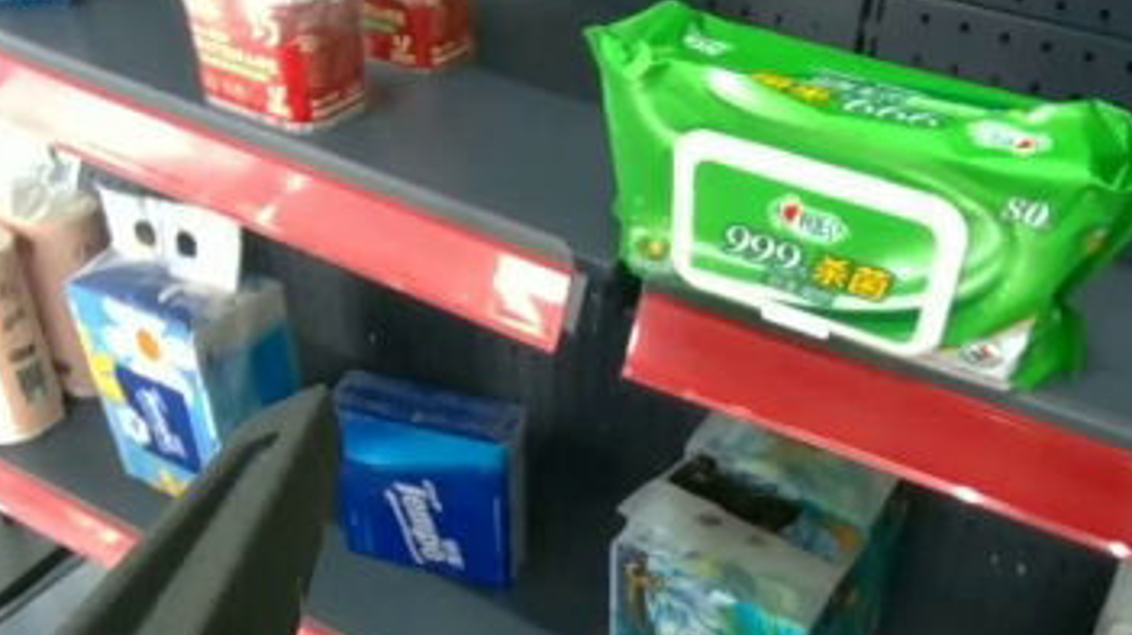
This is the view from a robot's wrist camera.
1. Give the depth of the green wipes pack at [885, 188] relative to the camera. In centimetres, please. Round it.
Depth: 37 cm.
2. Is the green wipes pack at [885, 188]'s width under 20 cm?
yep
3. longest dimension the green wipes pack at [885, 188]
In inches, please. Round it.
Approximately 8 in.
